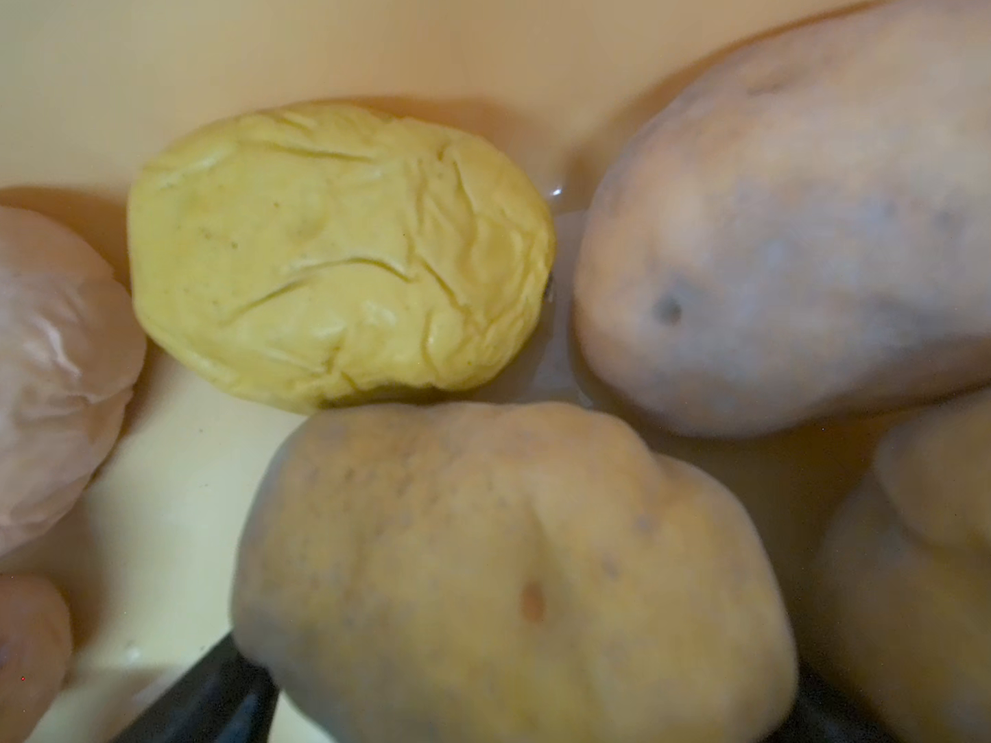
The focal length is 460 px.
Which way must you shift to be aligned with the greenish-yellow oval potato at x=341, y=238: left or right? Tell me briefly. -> left
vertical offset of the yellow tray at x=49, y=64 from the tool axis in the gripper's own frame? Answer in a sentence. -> It's 9.5 centimeters up.
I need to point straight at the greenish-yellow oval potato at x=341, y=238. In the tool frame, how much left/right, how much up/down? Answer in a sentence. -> Go 2.7 centimeters left and 7.1 centimeters up.
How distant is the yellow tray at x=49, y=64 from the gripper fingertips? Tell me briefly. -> Looks like 12.5 centimeters.
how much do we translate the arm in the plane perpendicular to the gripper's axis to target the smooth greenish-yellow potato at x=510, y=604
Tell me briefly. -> Just 0.1 centimeters right and 3.5 centimeters up.
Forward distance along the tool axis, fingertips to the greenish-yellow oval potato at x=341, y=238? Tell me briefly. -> 1.3 centimeters or so.
